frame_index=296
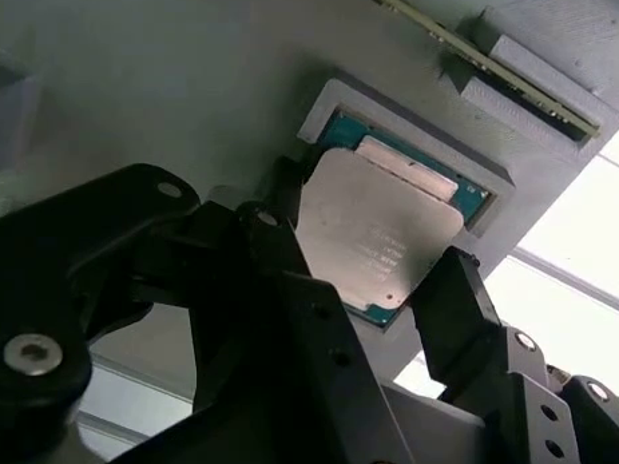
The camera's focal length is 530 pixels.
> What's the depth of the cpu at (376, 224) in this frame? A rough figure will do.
0.14 m.
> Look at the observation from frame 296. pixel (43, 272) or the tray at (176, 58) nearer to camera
Pixel (43, 272).
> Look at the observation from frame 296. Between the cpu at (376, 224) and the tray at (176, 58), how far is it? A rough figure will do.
0.07 m.
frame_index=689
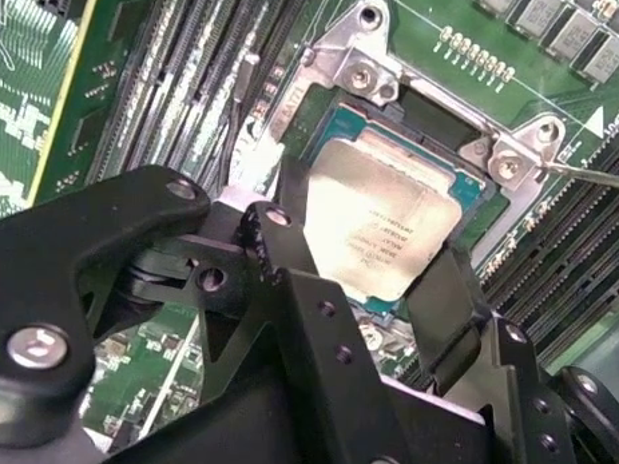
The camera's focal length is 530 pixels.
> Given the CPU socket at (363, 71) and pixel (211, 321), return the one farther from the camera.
The CPU socket at (363, 71).
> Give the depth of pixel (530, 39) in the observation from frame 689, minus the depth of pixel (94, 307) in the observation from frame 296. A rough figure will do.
0.04 m.
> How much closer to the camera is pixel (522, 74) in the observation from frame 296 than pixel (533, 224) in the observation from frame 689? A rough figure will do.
0.04 m.
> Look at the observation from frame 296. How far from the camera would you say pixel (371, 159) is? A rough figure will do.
0.14 m.
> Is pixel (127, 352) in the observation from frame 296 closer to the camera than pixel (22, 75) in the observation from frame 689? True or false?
False.
